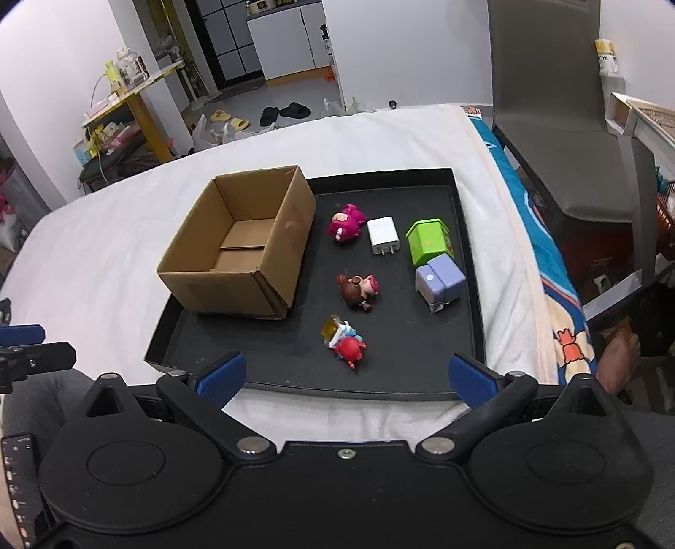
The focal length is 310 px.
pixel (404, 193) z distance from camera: 49 cm.
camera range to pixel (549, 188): 47 cm.
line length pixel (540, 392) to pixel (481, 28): 169 cm.
